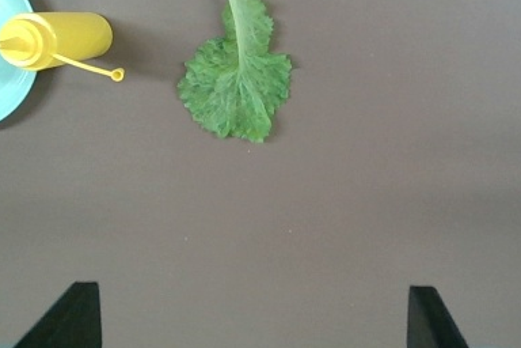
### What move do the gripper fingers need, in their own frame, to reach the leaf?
Left 1.9 in, up 1.4 in, forward 15.9 in.

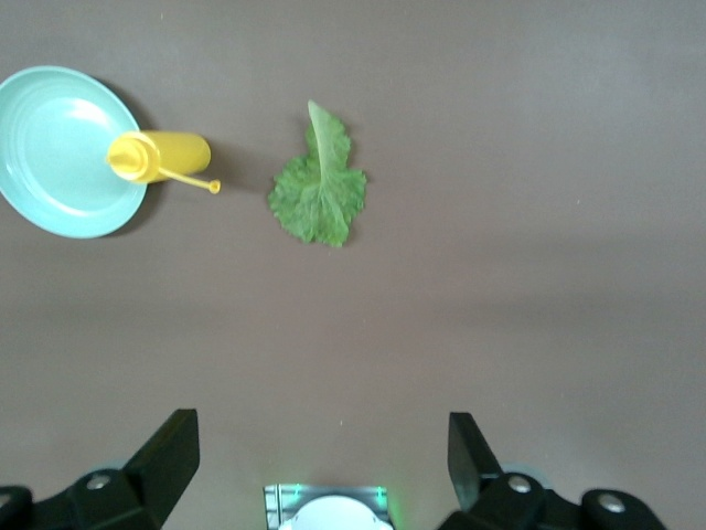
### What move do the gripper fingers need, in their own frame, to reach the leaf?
Left 1.3 in, up 4.0 in, forward 14.9 in.

